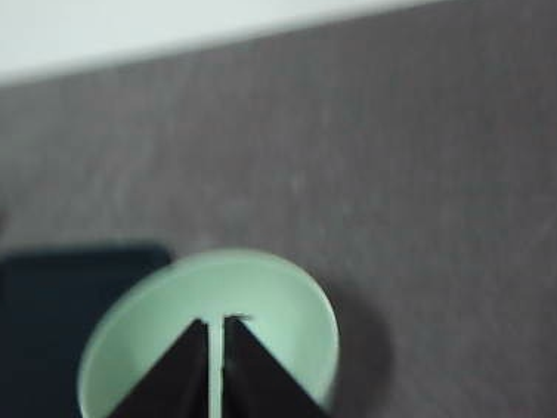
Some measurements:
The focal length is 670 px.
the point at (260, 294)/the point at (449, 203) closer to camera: The point at (260, 294).
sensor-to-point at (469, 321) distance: 38.9 centimetres.
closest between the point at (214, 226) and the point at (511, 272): The point at (511, 272).
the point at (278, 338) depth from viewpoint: 38.9 centimetres.
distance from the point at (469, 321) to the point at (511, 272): 4.4 centimetres.
